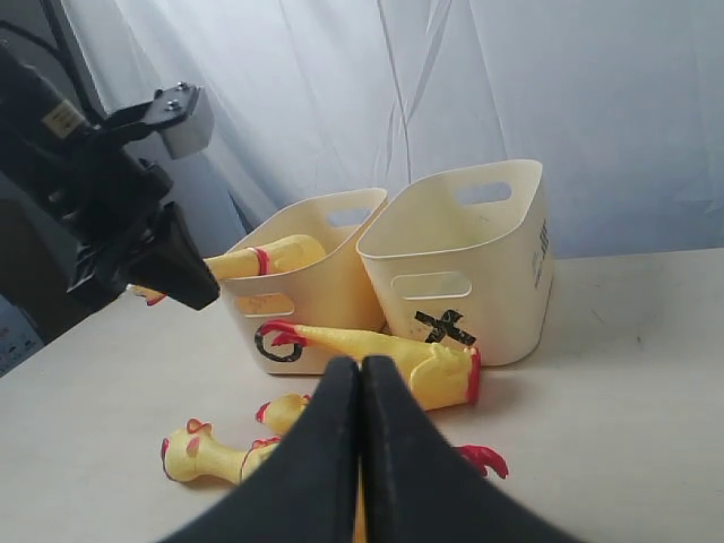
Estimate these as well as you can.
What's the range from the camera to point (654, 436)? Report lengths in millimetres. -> I'd say 433 mm.
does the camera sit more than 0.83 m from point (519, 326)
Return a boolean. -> False
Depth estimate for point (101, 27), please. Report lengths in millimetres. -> About 1122 mm from the camera.
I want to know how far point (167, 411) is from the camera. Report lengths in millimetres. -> Depth: 683 mm.
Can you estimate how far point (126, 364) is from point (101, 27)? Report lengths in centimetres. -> It comes to 69.7 cm.
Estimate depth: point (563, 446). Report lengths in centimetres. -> It's roughly 45.1 cm from the lens.
